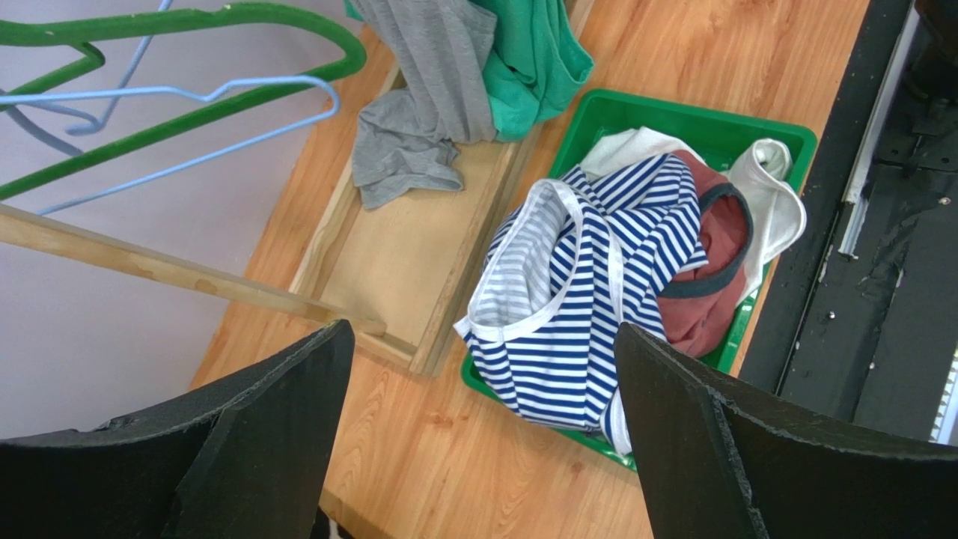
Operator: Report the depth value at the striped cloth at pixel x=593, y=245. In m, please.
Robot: 0.397 metres
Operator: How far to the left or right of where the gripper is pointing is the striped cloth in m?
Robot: 0.087 metres to the right
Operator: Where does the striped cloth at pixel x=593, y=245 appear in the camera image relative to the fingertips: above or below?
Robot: above
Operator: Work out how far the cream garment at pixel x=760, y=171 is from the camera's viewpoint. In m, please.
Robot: 0.457 metres
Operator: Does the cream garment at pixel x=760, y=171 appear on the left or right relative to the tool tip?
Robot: right
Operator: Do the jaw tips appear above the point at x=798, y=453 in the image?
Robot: yes
